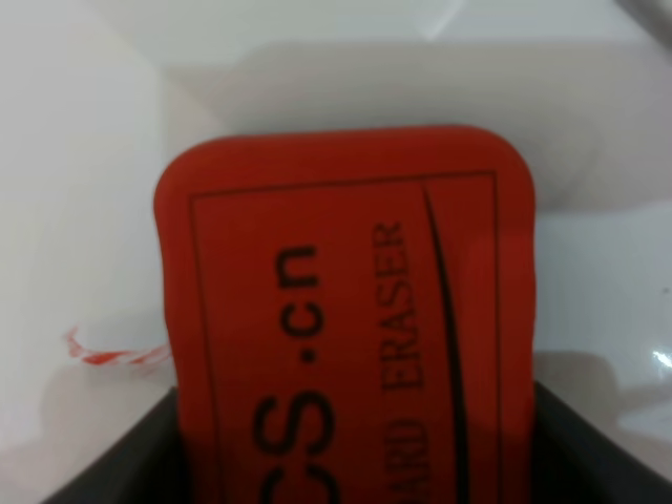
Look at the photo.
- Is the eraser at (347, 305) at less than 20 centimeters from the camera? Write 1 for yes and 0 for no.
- 1
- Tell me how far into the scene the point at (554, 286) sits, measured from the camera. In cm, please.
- Around 11.7 centimeters.
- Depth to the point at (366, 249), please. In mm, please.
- Around 91 millimeters.
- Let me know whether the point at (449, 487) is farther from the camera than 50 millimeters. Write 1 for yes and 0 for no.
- 1
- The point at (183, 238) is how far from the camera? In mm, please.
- Around 90 millimeters.
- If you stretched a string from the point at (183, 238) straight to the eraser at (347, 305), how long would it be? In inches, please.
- Around 1.0 inches.
